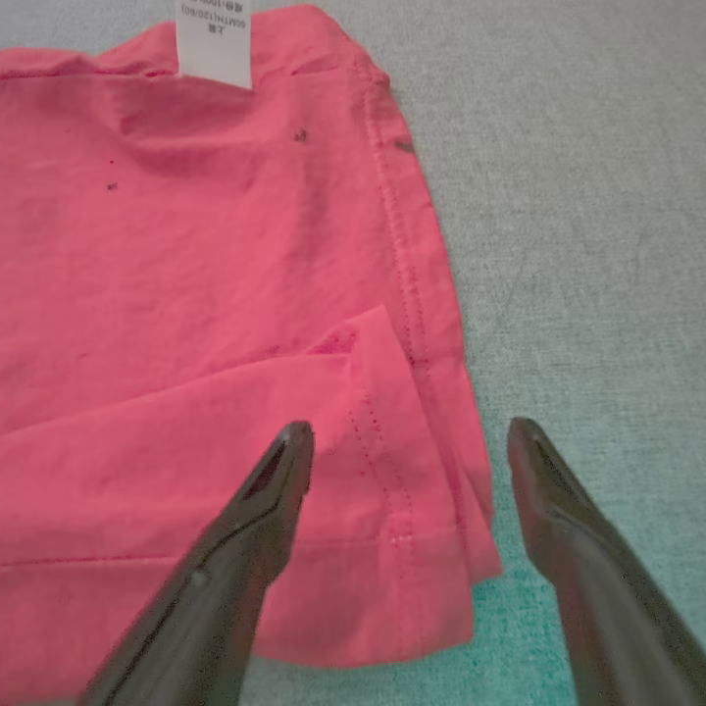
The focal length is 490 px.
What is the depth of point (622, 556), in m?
0.071
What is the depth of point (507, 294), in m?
0.164
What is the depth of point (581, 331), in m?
0.160
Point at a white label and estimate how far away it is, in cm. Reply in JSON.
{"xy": [215, 40], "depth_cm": 16.8}
